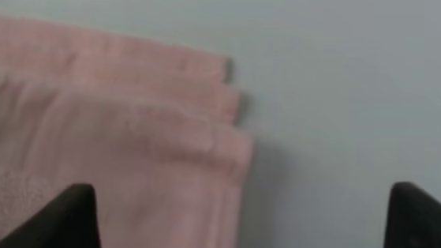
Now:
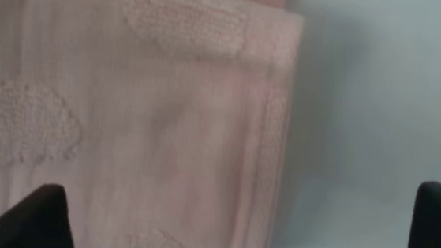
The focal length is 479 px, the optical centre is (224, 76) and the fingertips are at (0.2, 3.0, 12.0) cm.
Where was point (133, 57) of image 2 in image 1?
[127, 154]
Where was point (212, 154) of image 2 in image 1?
[182, 239]
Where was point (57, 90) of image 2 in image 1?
[55, 182]
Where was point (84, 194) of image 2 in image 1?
out of view
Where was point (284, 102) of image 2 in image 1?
[238, 197]
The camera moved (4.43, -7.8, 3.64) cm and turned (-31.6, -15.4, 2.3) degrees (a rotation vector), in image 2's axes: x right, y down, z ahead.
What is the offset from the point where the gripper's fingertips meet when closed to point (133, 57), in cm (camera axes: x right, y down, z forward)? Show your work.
Match in image 1: (127, 154)
Lens distortion: small
Corrected for the turn = (127, 154) rotated by (31.6, 15.4, -2.3) degrees = (256, -120)
Shift in y = -120 - 57 = -177 px
Pixels from centre = -120 - 76 = -196 px
Depth = (focal length * move down - pixels from centre * move ahead) / shift = (479 * (-7.8) - (-196) * 3.64) / (-177) = (-3736.2 - (-713.44)) / (-177) = -3022.76 / (-177) = 17.1 cm
Right of the camera = (x - centre x) * depth / focal length = (133 - 224) * 17.1 / 479 = -3.2 cm
Down from the camera = (y - centre y) * depth / focal length = (57 - 76) * 17.1 / 479 = -0.7 cm
Offset = (right, down, depth) - fingertips = (-3.2, -0.7, 17.1) - (0.2, 3.0, 12.0) = (-3.4, -3.7, 5.1) cm
Between the fingers? no
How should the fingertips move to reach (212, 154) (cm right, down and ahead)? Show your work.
Match in image 1: (182, 239)
Lens distortion: small
Corrected for the turn = (182, 239) rotated by (31.6, 15.4, -2.3) degrees = (316, -35)
Shift in y = -35 - 154 = -189 px
Pixels from centre = -35 - 76 = -111 px
Depth = (focal length * move down - pixels from centre * move ahead) / shift = (479 * (-7.8) - (-111) * 3.64) / (-189) = (-3736.2 - (-404.04)) / (-189) = -3332.16 / (-189) = 17.6 cm
Right of the camera = (x - centre x) * depth / focal length = (212 - 224) * 17.6 / 479 = -0.4 cm
Down from the camera = (y - centre y) * depth / focal length = (154 - 76) * 17.6 / 479 = 2.9 cm
Offset = (right, down, depth) - fingertips = (-0.4, 2.9, 17.6) - (0.2, 3.0, 12.0) = (-0.6, -0.1, 5.6) cm
Between the fingers? no
